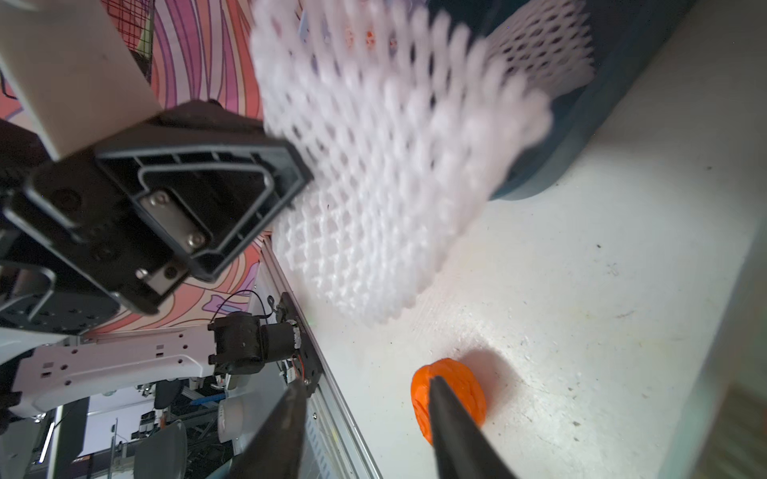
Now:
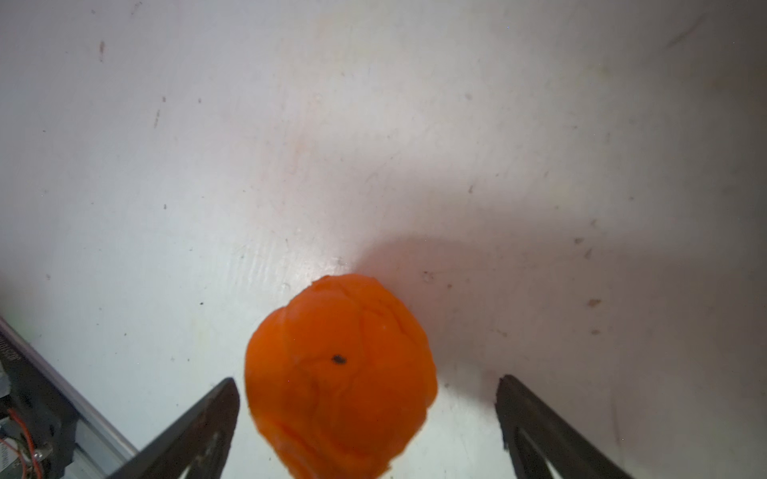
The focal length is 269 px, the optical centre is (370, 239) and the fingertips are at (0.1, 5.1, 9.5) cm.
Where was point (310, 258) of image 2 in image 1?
[444, 343]
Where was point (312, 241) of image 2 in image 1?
[446, 336]
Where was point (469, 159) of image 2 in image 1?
[522, 330]
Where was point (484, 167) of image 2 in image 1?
[529, 336]
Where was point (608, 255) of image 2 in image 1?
[584, 402]
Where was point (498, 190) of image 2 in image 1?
[534, 349]
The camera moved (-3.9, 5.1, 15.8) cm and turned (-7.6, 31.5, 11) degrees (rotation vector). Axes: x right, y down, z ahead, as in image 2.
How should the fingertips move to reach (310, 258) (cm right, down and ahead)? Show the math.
In image 1: (444, 343)
Lens distortion: small, but non-square pixels can throw off triangulation
Depth by eye: about 12.6 cm
Right of the camera = (x - centre x) * depth / focal length = (310 - 370) * 12.6 / 269 = -2.8 cm
Down from the camera = (y - centre y) * depth / focal length = (258 - 239) * 12.6 / 269 = 0.9 cm
Offset = (right, down, depth) - fingertips = (-2.8, 0.9, 12.6) - (0.1, 5.1, 9.5) = (-2.9, -4.2, 3.1) cm
Between the fingers? no
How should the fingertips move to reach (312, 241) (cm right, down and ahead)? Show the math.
In image 1: (446, 336)
Lens distortion: small, but non-square pixels can throw off triangulation
Depth by eye: about 12.4 cm
Right of the camera = (x - centre x) * depth / focal length = (312 - 370) * 12.4 / 269 = -2.7 cm
Down from the camera = (y - centre y) * depth / focal length = (241 - 239) * 12.4 / 269 = 0.1 cm
Offset = (right, down, depth) - fingertips = (-2.7, 0.1, 12.4) - (0.1, 5.1, 9.5) = (-2.8, -5.0, 2.9) cm
Between the fingers? no
